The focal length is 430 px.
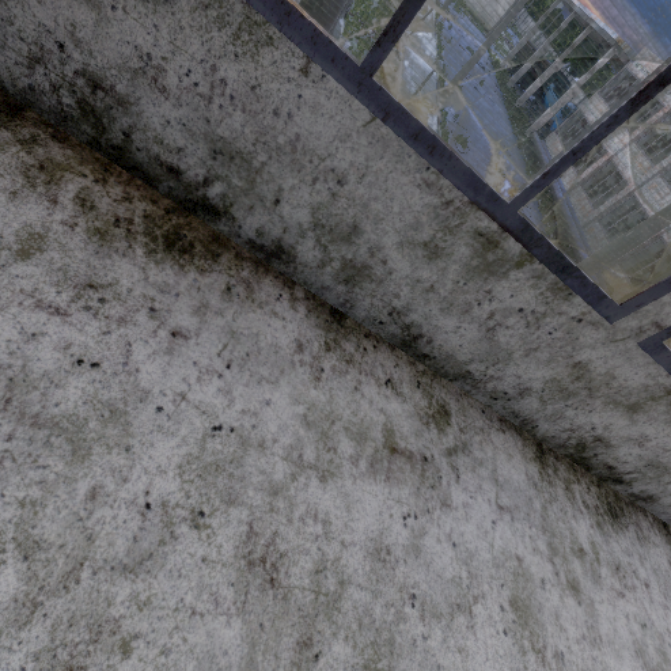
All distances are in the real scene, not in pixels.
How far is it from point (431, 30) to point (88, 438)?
44339 mm

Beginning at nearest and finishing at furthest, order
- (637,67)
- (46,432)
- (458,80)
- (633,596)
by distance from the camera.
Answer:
(46,432) < (633,596) < (458,80) < (637,67)

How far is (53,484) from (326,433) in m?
0.92

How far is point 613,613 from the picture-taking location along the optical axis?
7.16 feet

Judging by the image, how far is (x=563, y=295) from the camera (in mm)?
1920

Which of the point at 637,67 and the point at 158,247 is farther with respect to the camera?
the point at 637,67

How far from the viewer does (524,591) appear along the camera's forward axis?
1880 mm

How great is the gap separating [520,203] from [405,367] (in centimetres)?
94

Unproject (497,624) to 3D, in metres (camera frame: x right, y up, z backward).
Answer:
(0.66, -1.18, -1.69)

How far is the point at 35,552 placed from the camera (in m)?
0.99

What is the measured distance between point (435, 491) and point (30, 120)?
2173 mm

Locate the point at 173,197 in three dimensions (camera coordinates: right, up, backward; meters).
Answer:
(-0.68, 0.57, -1.87)

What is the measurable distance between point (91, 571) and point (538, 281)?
1886 mm

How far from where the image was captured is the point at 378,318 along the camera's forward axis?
2.17 meters

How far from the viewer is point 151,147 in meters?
1.73

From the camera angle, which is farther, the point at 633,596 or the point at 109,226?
the point at 633,596

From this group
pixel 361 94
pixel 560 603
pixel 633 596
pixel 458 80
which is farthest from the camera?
pixel 458 80

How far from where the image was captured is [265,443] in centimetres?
151

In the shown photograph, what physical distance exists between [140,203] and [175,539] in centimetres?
129

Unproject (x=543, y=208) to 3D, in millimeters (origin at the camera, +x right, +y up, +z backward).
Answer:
(12725, 7658, -27062)

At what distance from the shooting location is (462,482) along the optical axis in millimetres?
2023

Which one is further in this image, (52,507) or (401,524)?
(401,524)

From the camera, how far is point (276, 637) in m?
1.18
